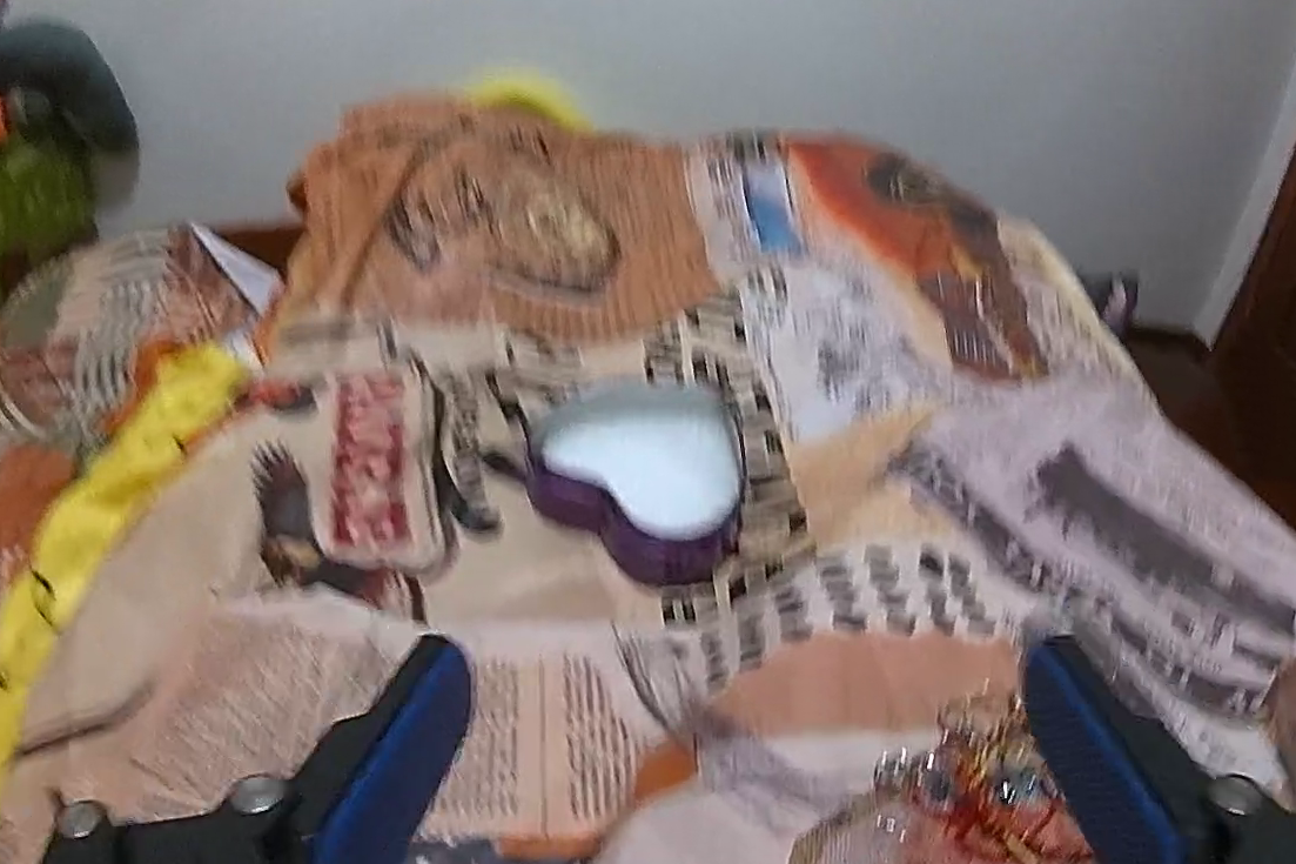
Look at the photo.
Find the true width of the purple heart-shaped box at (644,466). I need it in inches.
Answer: My estimate is 3.6 inches.
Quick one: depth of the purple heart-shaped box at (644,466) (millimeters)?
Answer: It's 317 millimeters away.
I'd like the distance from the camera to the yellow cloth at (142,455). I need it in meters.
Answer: It's 0.325 meters away.
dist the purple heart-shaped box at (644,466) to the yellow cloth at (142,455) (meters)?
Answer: The distance is about 0.323 meters.
